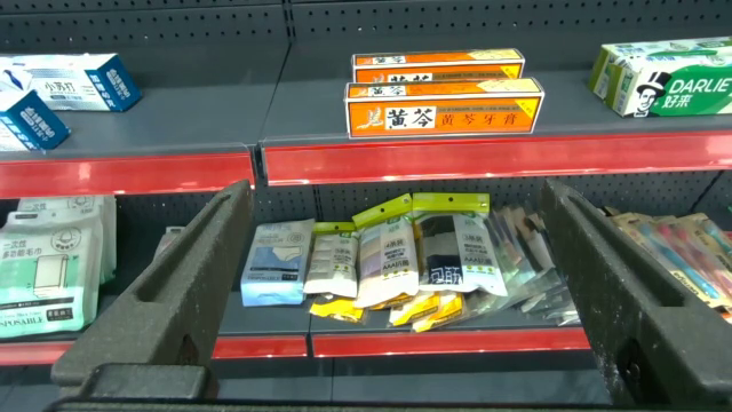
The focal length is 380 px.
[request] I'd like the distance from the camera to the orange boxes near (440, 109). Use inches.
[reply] 13.8 in
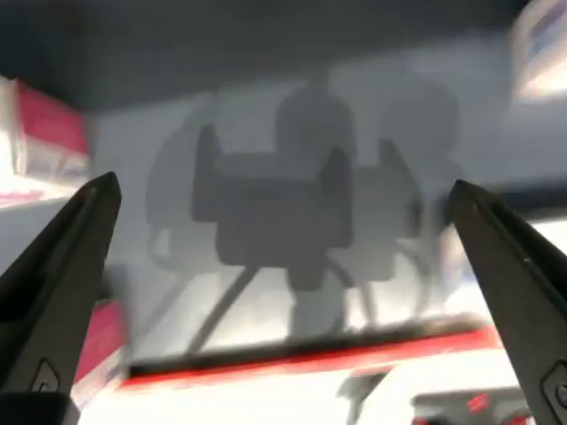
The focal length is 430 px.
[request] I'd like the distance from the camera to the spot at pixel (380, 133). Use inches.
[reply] 8.5 in
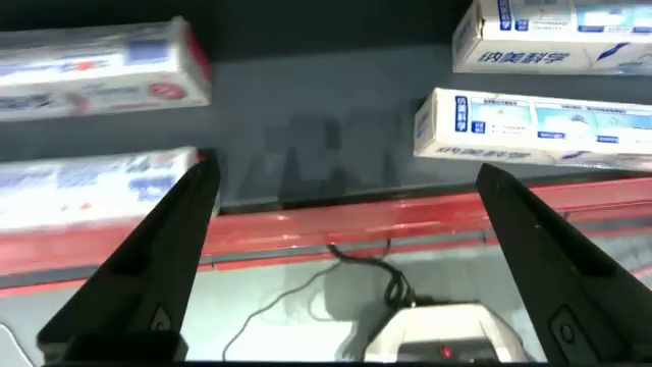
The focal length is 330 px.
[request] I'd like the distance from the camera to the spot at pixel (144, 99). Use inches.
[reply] 10.9 in
